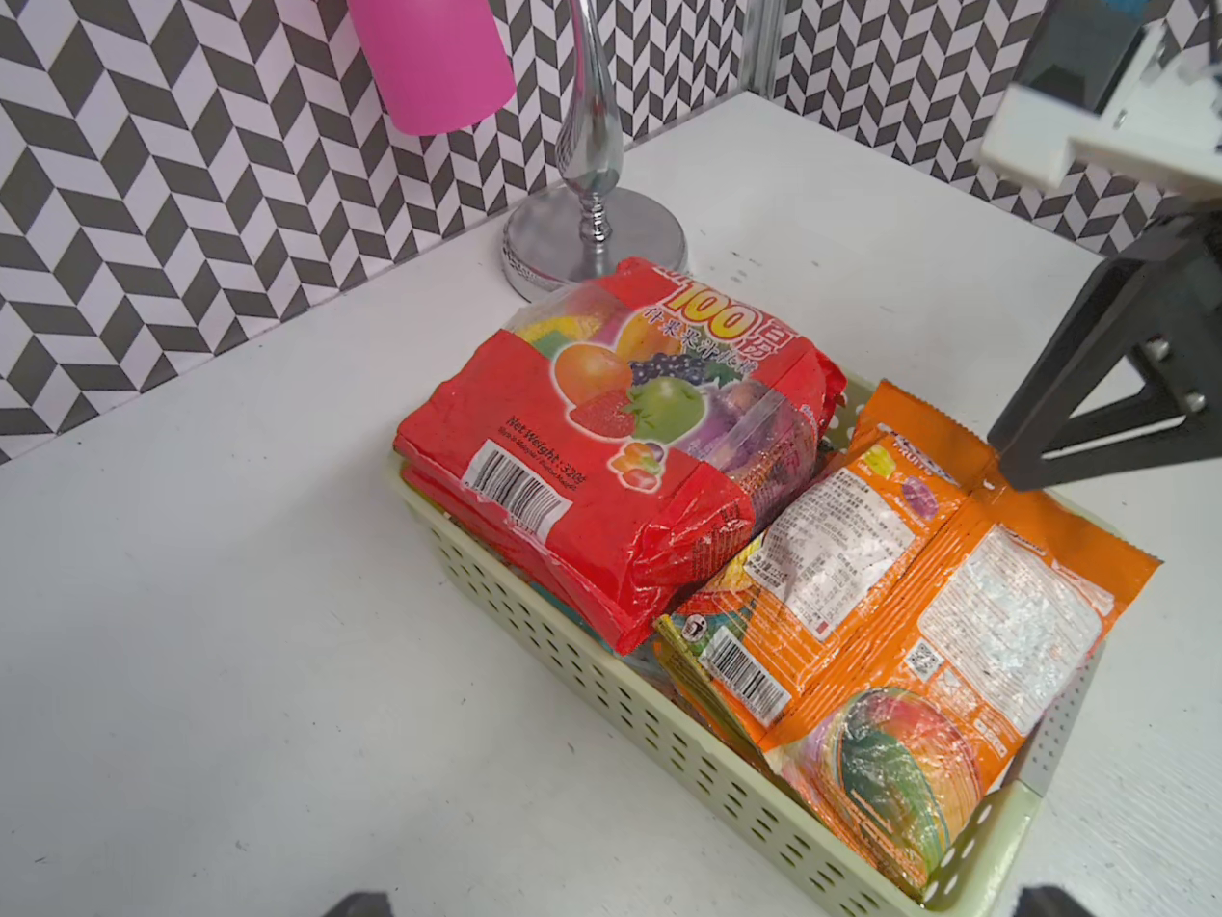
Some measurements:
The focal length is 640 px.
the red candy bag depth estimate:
27.9 cm
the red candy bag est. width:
16.4 cm
